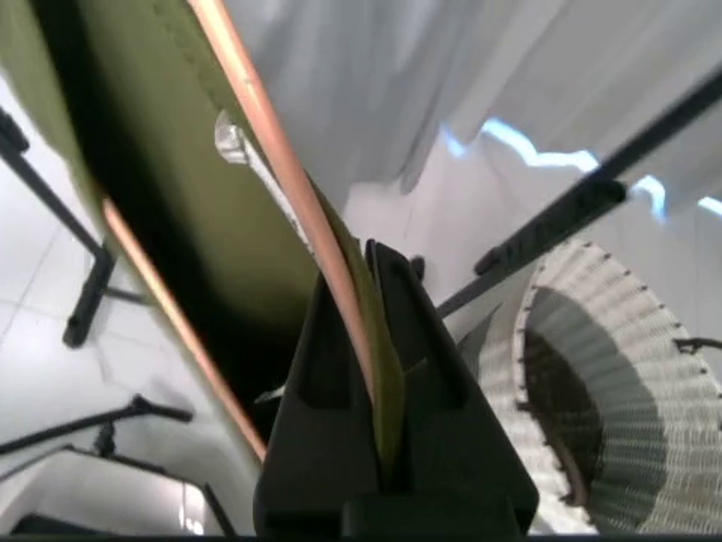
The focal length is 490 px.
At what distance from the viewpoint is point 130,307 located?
108.6 cm

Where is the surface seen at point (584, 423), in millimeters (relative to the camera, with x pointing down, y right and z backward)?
(322, 468, -1070)

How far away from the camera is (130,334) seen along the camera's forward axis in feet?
3.505

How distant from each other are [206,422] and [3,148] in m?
0.663

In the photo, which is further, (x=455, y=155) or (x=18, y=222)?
(x=455, y=155)

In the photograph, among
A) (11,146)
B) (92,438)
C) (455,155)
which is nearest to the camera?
(11,146)

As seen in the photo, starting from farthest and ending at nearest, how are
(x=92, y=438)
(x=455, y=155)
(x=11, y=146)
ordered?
(x=455, y=155) → (x=92, y=438) → (x=11, y=146)

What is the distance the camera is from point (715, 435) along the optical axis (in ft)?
2.651

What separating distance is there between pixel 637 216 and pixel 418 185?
25.59 inches

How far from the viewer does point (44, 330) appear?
103.2 cm

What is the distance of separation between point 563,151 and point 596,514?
0.927 metres

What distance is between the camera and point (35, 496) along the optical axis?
0.714 m

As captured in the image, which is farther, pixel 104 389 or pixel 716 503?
pixel 104 389

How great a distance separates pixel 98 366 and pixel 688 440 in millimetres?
1140

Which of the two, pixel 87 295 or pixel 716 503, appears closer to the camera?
pixel 716 503

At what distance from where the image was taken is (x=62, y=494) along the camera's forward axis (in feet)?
2.401

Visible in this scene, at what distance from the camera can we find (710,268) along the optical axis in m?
1.454

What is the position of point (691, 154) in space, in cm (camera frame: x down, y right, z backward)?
(-29.2, 82.1, -128.3)

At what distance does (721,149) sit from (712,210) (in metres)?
0.354

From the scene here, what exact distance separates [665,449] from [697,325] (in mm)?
629

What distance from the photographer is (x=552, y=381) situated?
43.59 inches

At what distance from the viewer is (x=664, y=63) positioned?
1.078 meters

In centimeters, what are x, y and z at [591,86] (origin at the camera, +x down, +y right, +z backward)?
(-42.6, 52.9, -116.8)
